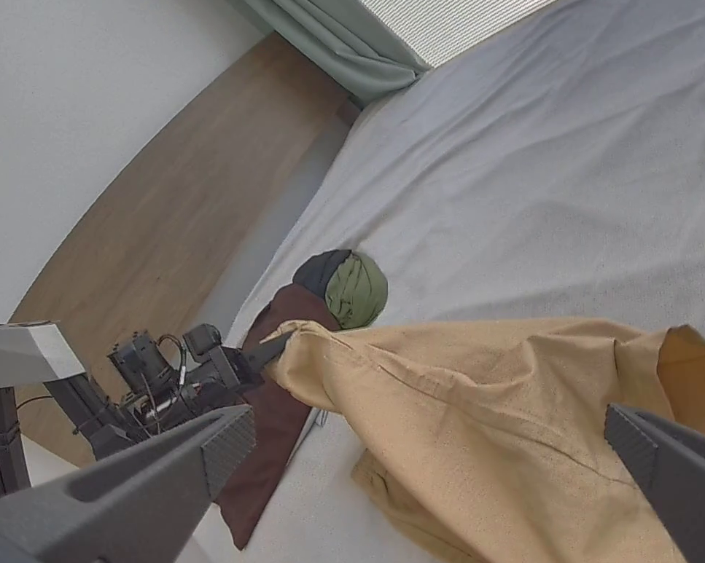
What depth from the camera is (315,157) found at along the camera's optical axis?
1.313 meters

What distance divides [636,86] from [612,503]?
0.530 meters

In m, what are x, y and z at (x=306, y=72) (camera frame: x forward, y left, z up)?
(1.311, 0.199, 0.782)

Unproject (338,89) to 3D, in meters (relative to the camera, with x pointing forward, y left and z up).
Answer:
(1.387, 0.075, 0.752)

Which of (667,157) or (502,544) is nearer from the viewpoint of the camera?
(502,544)

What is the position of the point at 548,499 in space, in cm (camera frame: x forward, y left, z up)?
(19.0, -10.8, -13.3)

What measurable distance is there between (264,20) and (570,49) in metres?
1.137

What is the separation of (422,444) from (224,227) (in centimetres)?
96.7

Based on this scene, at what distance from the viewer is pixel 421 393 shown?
308mm

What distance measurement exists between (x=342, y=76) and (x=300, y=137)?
27.1 cm

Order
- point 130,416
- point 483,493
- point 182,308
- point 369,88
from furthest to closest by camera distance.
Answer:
point 369,88
point 182,308
point 130,416
point 483,493

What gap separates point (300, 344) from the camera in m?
0.419

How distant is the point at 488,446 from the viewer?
242 mm

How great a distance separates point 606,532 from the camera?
163 mm

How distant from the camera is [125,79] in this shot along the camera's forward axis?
100.5 cm

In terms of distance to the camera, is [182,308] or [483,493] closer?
[483,493]

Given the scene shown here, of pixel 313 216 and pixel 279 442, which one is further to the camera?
pixel 313 216

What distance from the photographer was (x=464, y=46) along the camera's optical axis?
1.090 meters

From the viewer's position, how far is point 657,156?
1.049 ft

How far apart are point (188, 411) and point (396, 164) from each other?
25.82 inches

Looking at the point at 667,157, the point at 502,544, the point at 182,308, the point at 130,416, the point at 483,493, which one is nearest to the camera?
the point at 502,544

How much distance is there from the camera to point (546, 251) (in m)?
0.392

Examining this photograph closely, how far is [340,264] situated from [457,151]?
30.9 cm
